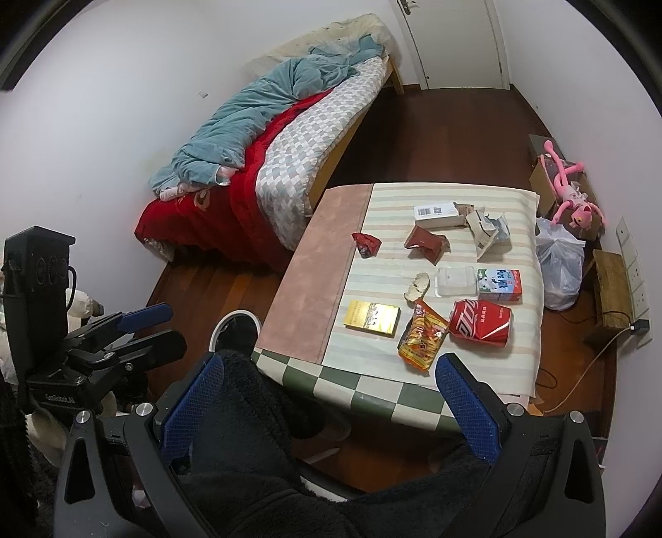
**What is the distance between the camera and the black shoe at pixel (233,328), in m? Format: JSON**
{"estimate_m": 0.919}

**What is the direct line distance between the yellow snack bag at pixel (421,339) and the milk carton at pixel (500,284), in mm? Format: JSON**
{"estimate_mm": 179}

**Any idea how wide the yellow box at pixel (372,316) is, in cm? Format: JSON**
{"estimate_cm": 6.0}

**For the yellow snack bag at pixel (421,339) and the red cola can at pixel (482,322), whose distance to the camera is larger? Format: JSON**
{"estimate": "yellow snack bag"}

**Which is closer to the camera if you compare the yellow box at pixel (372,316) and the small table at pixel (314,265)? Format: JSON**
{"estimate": "yellow box"}

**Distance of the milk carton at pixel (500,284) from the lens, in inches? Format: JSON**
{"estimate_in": 15.3}

